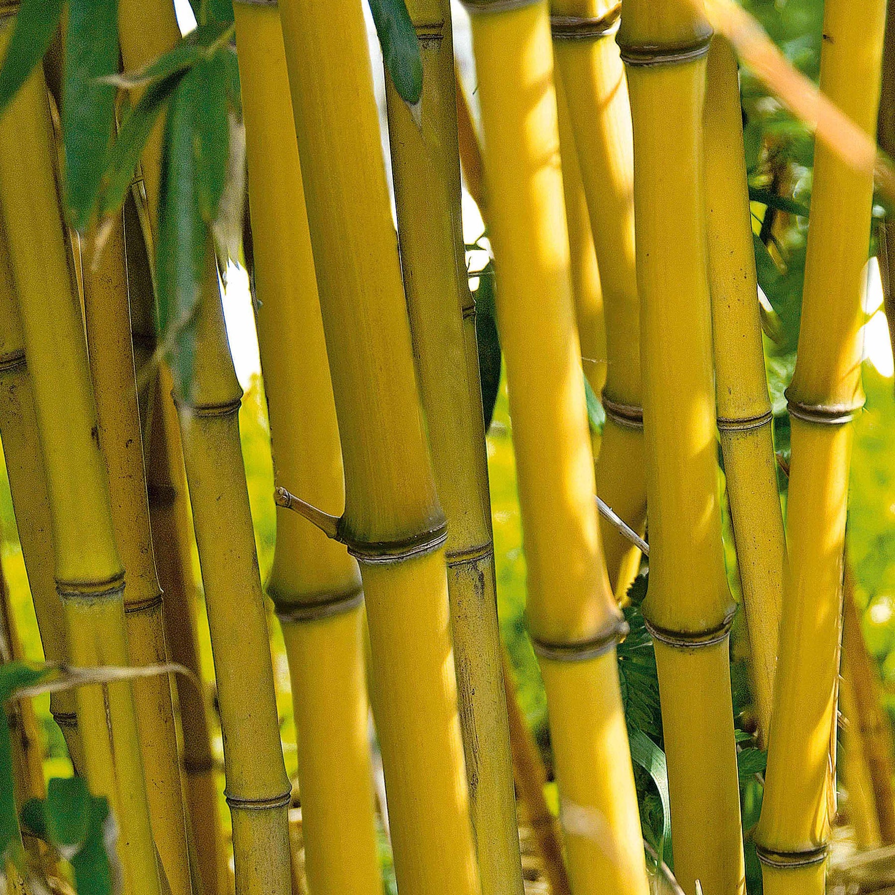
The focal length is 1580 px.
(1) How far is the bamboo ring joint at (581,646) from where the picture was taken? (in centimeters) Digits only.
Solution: 75.9
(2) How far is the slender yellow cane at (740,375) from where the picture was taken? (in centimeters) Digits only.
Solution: 90.6
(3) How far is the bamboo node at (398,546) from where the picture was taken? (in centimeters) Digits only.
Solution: 67.6
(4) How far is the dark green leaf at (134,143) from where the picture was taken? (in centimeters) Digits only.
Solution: 59.6
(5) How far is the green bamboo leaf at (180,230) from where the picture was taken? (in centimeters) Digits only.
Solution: 57.6
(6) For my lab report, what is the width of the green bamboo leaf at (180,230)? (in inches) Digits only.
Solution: 0.7
